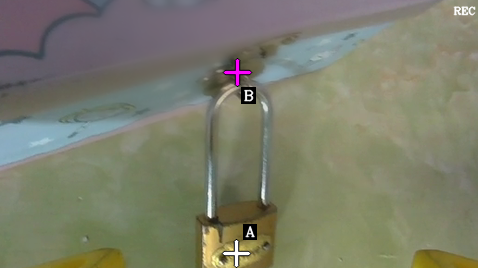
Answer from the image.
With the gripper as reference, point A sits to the left.
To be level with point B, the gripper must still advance 3.6cm.
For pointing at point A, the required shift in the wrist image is down.
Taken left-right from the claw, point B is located 0.9cm left.
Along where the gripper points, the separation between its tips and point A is 2.2cm.
